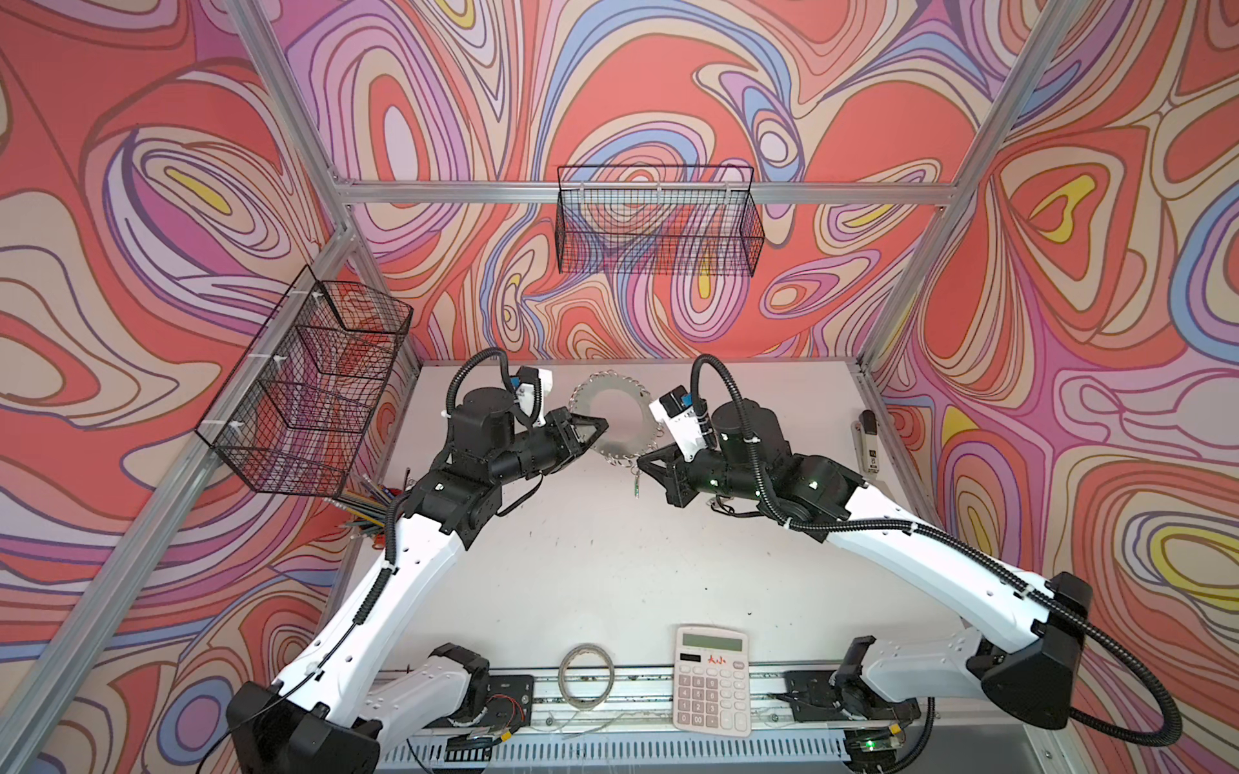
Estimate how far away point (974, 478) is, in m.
0.903
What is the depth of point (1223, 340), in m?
0.526
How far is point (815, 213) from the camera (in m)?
0.997
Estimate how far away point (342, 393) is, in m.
0.947
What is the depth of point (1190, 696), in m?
0.558
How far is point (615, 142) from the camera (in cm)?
88.5
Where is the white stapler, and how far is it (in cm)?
(868, 443), 103.8 cm
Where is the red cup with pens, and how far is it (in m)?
(373, 506), 0.852 m
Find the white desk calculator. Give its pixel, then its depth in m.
(712, 691), 0.740 m
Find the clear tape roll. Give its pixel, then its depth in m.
(573, 702), 0.730 m
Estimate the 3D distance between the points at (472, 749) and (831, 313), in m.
1.166
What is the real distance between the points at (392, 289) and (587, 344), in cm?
48.0
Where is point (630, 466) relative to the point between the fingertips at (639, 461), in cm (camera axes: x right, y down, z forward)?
-1.2, 0.7, 0.1
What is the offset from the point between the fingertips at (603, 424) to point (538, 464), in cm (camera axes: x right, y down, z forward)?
-8.0, 4.9, -9.0
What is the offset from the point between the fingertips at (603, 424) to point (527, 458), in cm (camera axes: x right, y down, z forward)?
-9.1, 3.9, -10.5
